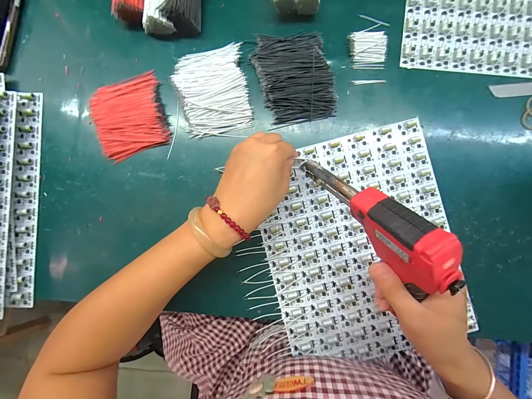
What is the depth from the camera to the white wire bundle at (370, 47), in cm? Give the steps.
Edge pixels: (348, 47), (387, 47)
True size across the line of sight: about 5.3 cm
Size in pixels = 387 - 348 = 39 px
Focal length: about 230 px
Depth = focal length * true size / size in pixels = 230 * 5.3 / 39 = 31.3 cm
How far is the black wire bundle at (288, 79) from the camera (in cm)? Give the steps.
Edge pixels: (294, 34), (294, 124)
True size across the line of sight: about 12.0 cm
Size in pixels = 124 - 34 = 90 px
Depth = focal length * true size / size in pixels = 230 * 12.0 / 90 = 30.7 cm
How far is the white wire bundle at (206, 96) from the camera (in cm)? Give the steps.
Edge pixels: (200, 52), (222, 134)
True size across the line of sight: about 11.3 cm
Size in pixels = sqrt((222 - 200)^2 + (134 - 52)^2) = 85 px
Depth = focal length * true size / size in pixels = 230 * 11.3 / 85 = 30.6 cm
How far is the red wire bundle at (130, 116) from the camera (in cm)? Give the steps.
Edge pixels: (118, 82), (141, 151)
True size across the line of sight: about 9.8 cm
Size in pixels = sqrt((141 - 118)^2 + (151 - 82)^2) = 73 px
Depth = focal length * true size / size in pixels = 230 * 9.8 / 73 = 30.9 cm
